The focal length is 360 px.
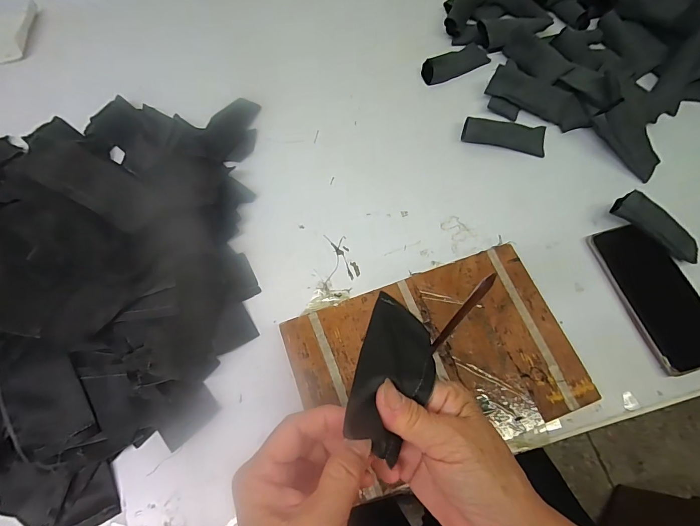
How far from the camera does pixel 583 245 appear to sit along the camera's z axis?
42.0 cm

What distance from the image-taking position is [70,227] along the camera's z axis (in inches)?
13.72

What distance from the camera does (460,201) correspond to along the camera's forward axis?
0.451 m

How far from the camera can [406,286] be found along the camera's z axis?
39.2 centimetres

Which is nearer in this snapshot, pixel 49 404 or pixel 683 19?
pixel 49 404

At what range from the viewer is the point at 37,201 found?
0.345 meters

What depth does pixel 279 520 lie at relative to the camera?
174 mm

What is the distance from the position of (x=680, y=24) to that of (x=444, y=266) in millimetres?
487

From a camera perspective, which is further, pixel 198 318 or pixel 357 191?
pixel 357 191

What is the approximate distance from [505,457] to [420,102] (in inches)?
18.09

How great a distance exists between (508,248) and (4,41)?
0.831 metres

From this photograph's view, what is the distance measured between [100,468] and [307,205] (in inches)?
13.15

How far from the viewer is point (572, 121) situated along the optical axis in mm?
480

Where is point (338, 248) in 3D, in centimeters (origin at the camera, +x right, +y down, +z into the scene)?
(-1.3, -1.7, 42.5)

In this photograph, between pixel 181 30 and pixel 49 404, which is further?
pixel 181 30

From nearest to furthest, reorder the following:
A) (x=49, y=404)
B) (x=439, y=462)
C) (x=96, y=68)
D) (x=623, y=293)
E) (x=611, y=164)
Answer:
(x=439, y=462)
(x=49, y=404)
(x=623, y=293)
(x=611, y=164)
(x=96, y=68)

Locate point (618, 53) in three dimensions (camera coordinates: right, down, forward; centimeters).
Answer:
(39.7, -30.9, 53.4)

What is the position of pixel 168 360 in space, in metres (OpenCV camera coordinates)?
(-0.168, 0.090, 0.334)

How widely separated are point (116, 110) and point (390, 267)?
0.435 meters

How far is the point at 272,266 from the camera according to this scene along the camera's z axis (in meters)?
0.414

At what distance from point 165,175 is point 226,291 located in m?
0.159

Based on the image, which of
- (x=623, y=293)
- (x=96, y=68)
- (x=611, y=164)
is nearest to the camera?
(x=623, y=293)

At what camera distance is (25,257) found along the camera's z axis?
0.332 meters
